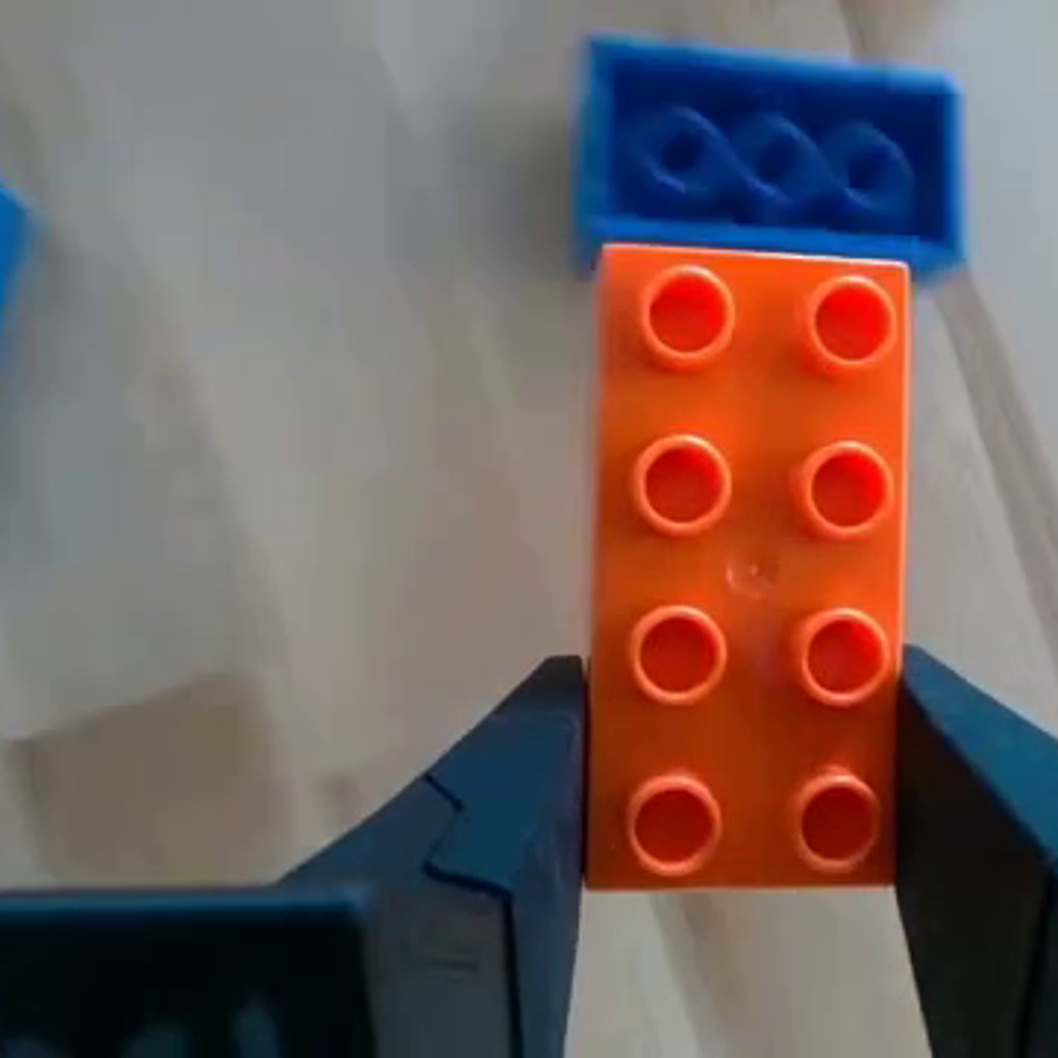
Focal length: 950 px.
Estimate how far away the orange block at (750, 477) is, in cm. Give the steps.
True size ≈ 6.1 cm
Edges: (742, 886), (755, 254)
Size in pixels = sqrt((755 - 742)^2 + (886 - 254)^2) = 632 px
Distance from the camera = focal length * true size / size in pixels = 950 * 6.1 / 632 = 9.2 cm
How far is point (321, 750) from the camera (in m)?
0.160
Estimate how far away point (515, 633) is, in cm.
16.7
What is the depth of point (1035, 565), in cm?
18.8
